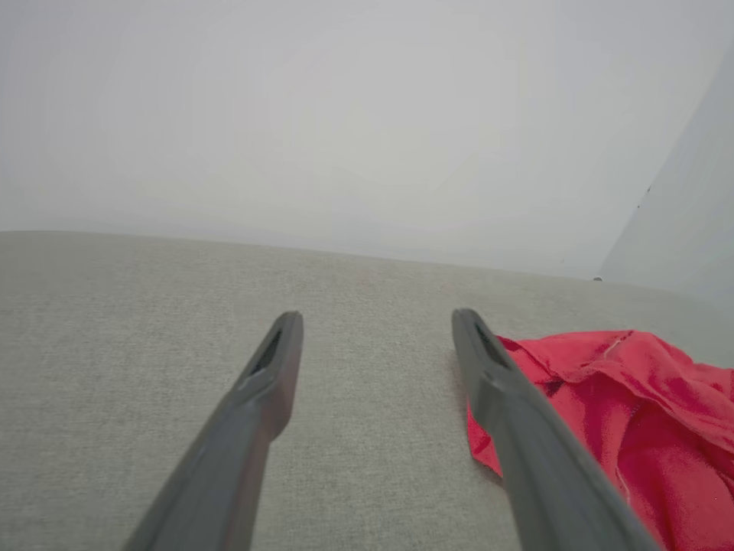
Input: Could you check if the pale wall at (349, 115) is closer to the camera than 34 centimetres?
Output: No.
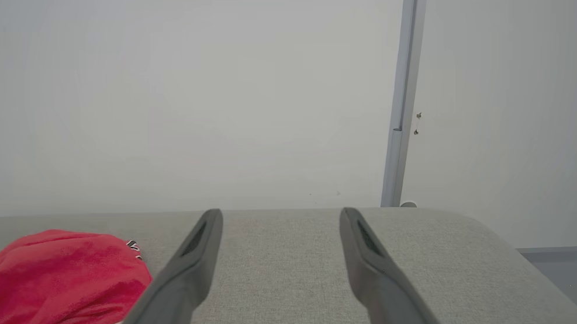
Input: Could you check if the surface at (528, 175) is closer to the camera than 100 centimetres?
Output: Yes.
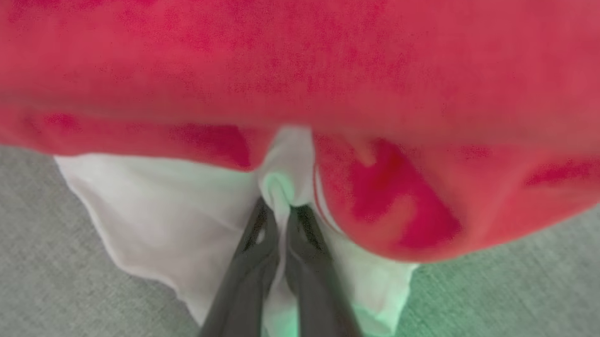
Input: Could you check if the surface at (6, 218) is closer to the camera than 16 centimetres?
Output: Yes.
